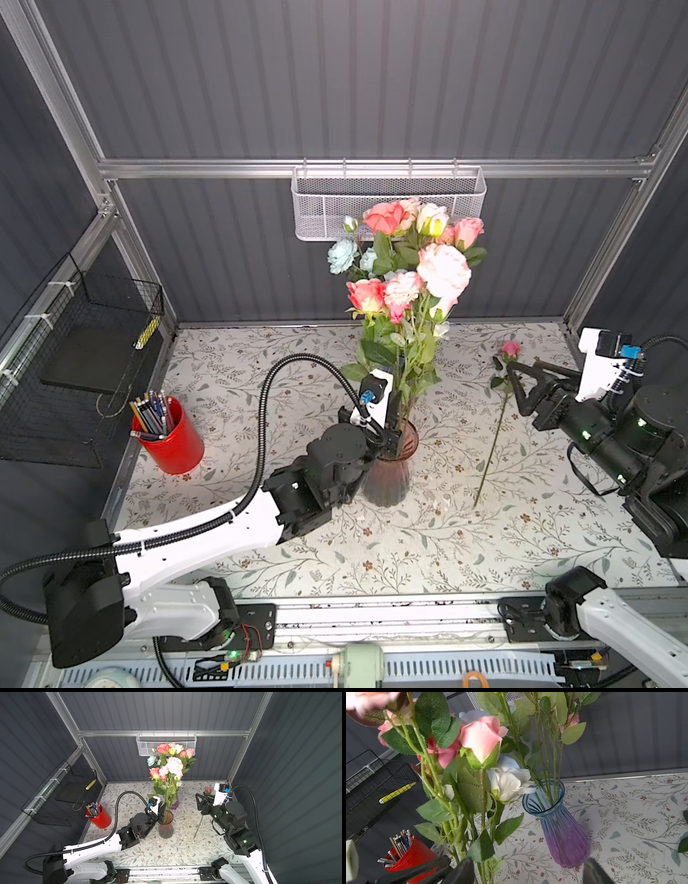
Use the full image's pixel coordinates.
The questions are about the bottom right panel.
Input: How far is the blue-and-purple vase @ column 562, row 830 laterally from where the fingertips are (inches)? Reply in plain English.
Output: The side-to-side move that centers the gripper on the blue-and-purple vase @ column 562, row 830 is 3.2 inches right.
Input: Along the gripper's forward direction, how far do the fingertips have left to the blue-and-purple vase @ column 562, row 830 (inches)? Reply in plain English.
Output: The along-axis distance from the fingertips to the blue-and-purple vase @ column 562, row 830 works out to 9.9 inches.
